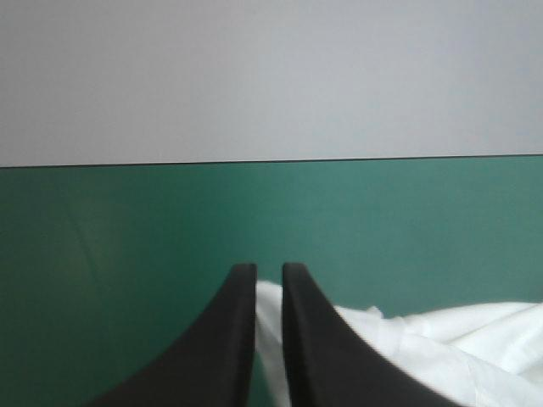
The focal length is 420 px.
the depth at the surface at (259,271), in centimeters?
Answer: Estimated at 35 centimeters.
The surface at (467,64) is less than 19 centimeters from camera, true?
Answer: No
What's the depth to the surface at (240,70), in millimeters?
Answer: 439 millimeters.
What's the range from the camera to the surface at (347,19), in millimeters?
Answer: I'd say 462 millimeters.
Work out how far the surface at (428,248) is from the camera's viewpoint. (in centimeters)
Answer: Maybe 36 centimeters.
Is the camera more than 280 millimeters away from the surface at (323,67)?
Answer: Yes
